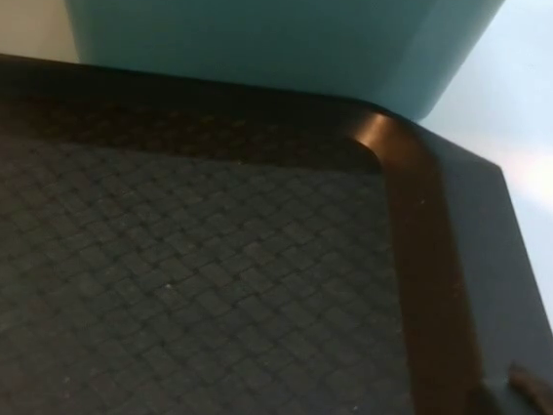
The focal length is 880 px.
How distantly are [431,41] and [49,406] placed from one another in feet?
0.72

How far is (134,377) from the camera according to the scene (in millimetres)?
283

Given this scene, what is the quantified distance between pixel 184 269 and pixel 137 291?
0.069ft

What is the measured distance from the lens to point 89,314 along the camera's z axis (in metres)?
0.30

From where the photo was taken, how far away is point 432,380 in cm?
29.4

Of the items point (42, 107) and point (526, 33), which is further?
point (526, 33)

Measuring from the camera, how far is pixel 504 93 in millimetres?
459

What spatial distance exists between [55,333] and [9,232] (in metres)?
0.06

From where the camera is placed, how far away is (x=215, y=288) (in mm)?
319

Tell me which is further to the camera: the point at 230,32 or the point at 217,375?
the point at 230,32

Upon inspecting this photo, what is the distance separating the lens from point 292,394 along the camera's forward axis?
0.941 feet

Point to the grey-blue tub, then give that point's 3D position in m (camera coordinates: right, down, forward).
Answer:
(278, 11), at (0.001, -0.082, 0.371)

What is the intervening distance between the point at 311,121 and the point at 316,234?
0.226ft

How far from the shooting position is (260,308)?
1.035ft

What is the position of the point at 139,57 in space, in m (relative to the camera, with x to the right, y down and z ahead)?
(-0.062, -0.068, 0.399)

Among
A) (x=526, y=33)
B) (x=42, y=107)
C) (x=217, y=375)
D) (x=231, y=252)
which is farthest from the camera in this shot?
(x=526, y=33)

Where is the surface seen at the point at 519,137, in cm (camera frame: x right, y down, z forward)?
(11.5, -3.3, 42.9)

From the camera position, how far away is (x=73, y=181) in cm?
35.6
